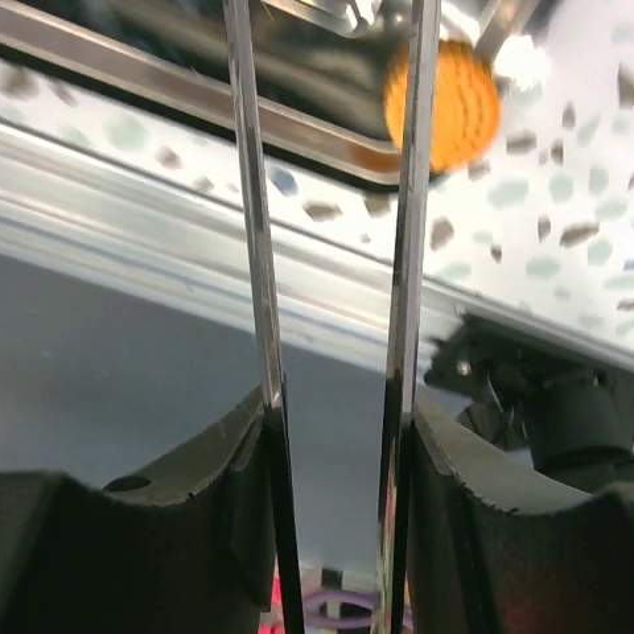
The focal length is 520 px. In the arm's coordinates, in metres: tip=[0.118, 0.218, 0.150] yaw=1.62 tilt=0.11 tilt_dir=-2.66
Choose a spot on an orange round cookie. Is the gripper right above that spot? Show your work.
Orange round cookie: at (468, 105)
Where the gripper would land: (355, 160)
Offset right in the picture ≈ 0.046 m
Offset up in the picture ≈ 0.034 m
Picture right, in the arm's axes = (cos(yaw), sin(yaw)) = (cos(1.62), sin(1.62)) = (-0.049, 0.999)
Picture up, in the arm's axes = (-sin(yaw), cos(yaw)) = (-0.999, -0.049)
Move = offset right × picture right + offset up × picture up = 0.046 × (-0.049, 0.999) + 0.034 × (-0.999, -0.049) = (-0.036, 0.044) m
Target = tip + move = (0.118, 0.218) + (-0.036, 0.044) = (0.082, 0.262) m
Length of the move = √((-0.036)² + 0.044²) = 0.057 m
Lined up (within 0.02 m)? 0.057 ≥ 0.02, so no
